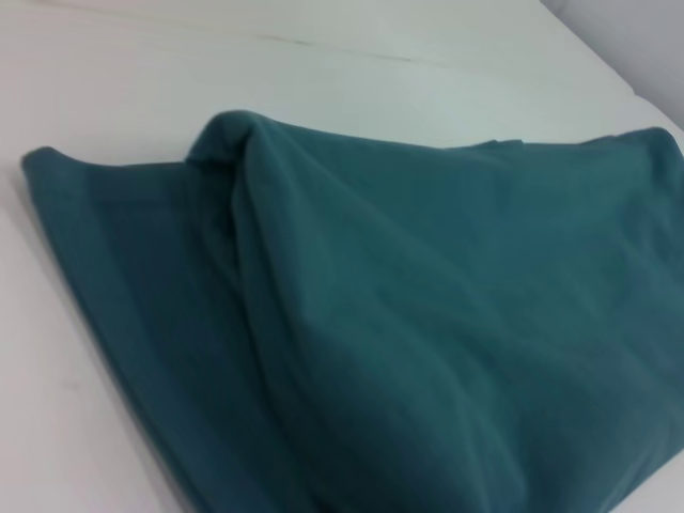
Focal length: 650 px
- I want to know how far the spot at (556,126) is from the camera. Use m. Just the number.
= 0.615
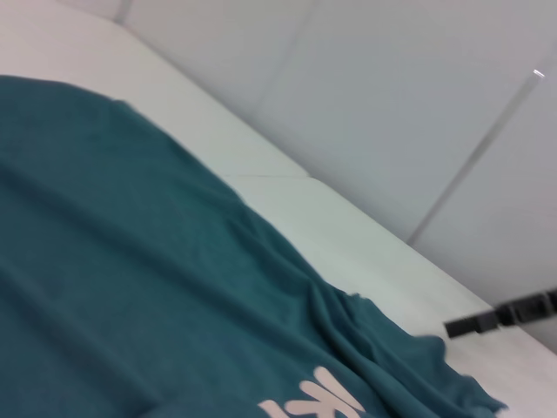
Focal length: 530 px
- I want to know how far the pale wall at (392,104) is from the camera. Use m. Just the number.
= 0.885
